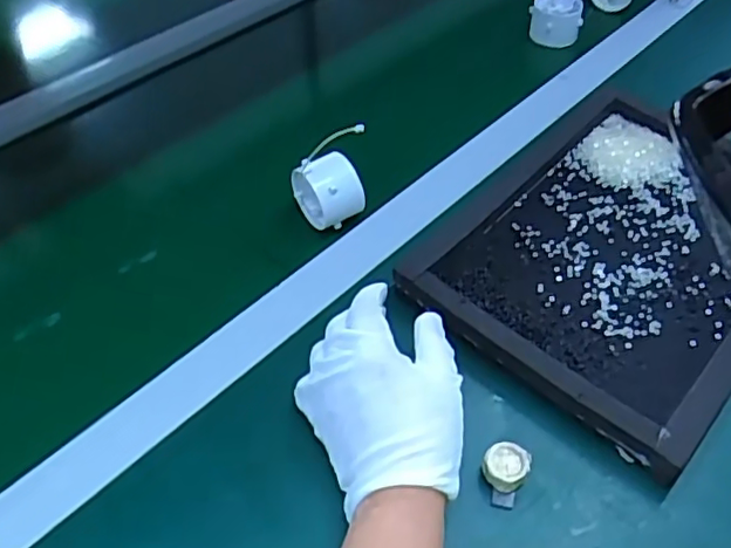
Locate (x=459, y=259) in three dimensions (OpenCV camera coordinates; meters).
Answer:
(0.065, -0.010, 0.472)

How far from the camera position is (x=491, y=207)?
51.5cm

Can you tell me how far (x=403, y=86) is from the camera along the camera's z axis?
1064mm

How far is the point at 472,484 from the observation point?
1.286 feet

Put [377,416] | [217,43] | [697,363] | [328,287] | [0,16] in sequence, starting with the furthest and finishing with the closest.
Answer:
[0,16], [217,43], [328,287], [697,363], [377,416]

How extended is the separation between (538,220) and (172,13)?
756mm

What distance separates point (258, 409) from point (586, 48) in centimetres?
49.1

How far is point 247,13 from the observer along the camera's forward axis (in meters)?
0.719

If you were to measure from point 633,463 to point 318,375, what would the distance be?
191 mm

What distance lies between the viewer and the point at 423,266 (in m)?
0.465

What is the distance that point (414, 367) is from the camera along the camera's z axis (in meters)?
0.380

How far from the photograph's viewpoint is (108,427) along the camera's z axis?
42.0 cm

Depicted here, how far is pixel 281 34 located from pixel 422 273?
419mm

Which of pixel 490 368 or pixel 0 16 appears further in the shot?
pixel 0 16

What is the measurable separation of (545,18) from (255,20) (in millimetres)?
298

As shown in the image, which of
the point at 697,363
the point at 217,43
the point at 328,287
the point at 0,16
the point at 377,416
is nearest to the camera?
the point at 377,416

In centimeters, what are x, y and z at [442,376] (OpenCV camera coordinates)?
(4.3, 5.7, 37.9)

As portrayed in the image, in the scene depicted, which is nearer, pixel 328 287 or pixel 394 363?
pixel 394 363

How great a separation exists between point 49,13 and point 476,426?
1.223m

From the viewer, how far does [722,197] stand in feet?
1.684

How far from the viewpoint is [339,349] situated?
38.9cm

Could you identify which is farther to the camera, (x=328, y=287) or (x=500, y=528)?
(x=328, y=287)

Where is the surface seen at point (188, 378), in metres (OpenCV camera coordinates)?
(-0.111, 0.066, 0.440)
